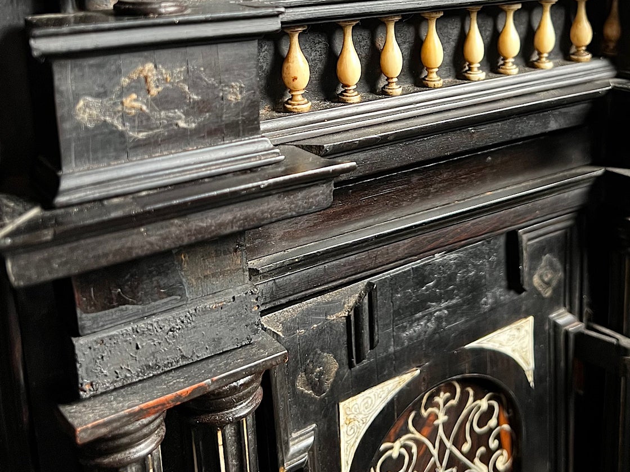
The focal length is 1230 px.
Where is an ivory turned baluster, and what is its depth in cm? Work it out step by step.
Location: (296, 72)
Opposite edges: (294, 26), (297, 112)
Span in pixels = √((297 − 294)² + (112 − 26)²) = 86 px
True span ≈ 3.6 cm
Distance = focal length × true span ÷ span in pixels = 1230 × 3.6 ÷ 86 = 51.5 cm
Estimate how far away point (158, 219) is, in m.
0.448
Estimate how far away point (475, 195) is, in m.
0.606
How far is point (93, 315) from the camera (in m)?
0.461
